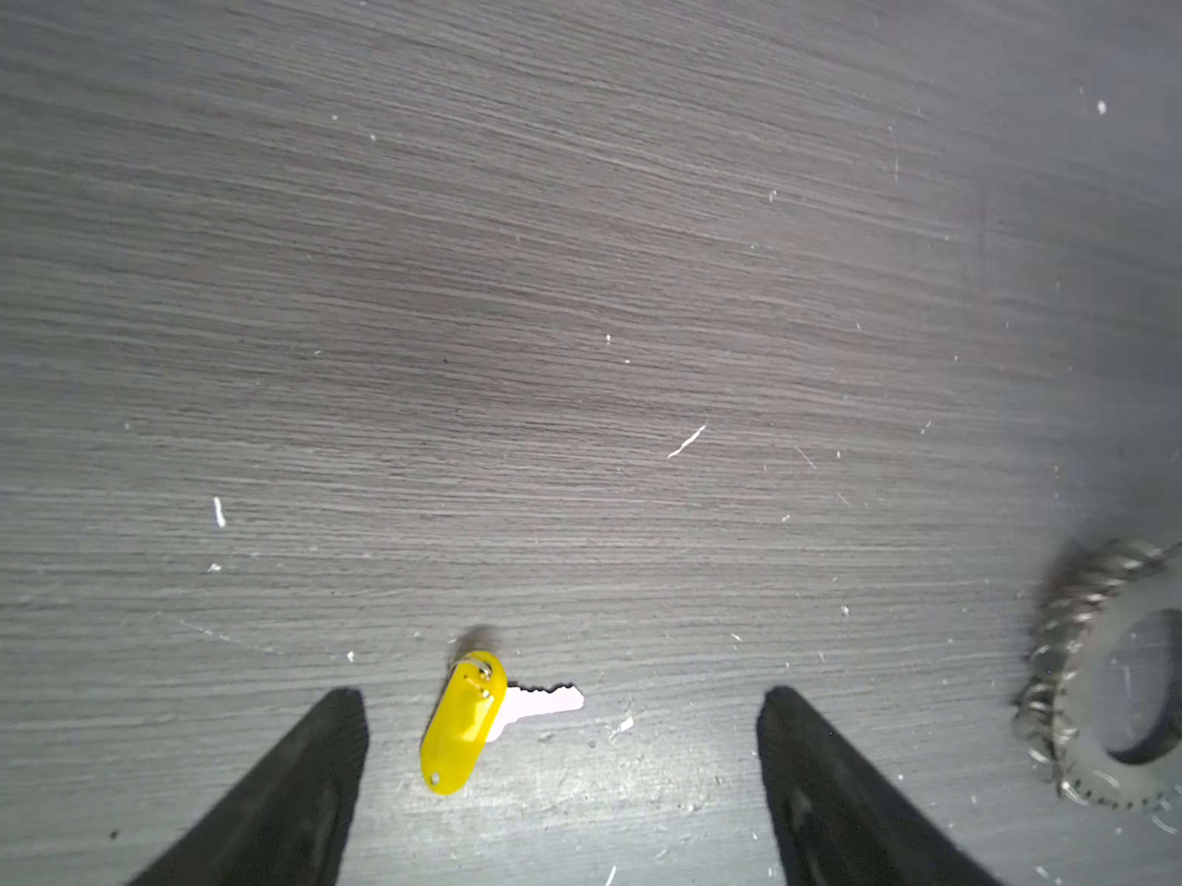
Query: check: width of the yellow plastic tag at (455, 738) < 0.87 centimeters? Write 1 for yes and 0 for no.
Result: 0
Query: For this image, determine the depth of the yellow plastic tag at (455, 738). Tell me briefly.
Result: Approximately 19 centimeters.
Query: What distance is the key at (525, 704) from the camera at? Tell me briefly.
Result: Maybe 20 centimeters.
